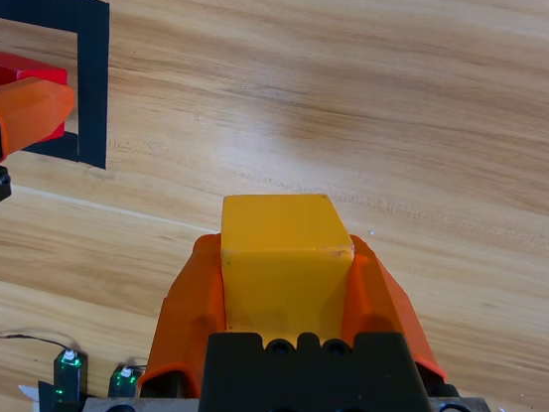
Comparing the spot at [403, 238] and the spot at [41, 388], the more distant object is the spot at [41, 388].
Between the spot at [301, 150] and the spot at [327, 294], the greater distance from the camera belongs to the spot at [301, 150].
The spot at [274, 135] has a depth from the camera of 0.245 metres.
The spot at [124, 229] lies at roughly 0.282 metres from the camera.
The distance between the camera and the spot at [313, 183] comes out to 0.254 metres.
